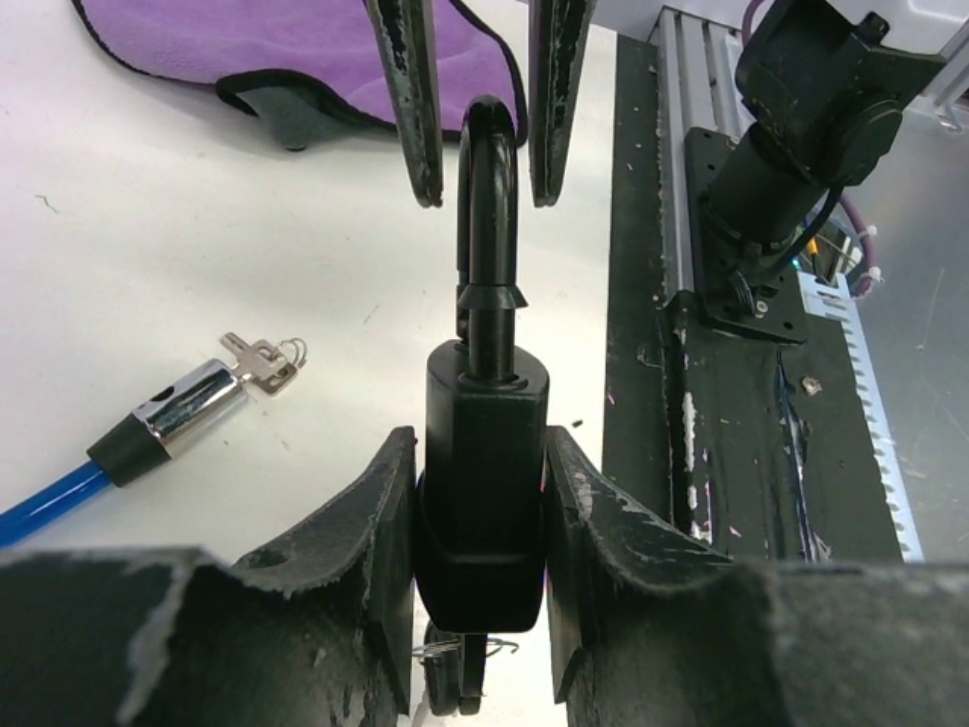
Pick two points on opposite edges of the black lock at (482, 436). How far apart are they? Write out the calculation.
Actual size ≈ 9.9 cm
Edges: (477, 635), (491, 96)
Size in the image = √((491 - 477)² + (635 - 96)²) = 539 px
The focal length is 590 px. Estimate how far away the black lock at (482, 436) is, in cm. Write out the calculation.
Distance from the camera = focal length × actual size / size in the image = 590 × 9.9 / 539 = 10.8 cm
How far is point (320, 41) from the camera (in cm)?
42.0
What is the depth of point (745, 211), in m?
0.373
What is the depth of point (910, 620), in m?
0.032
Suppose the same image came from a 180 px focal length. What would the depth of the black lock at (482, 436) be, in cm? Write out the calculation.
Distance from the camera = focal length × actual size / size in the image = 180 × 9.9 / 539 = 3.3 cm
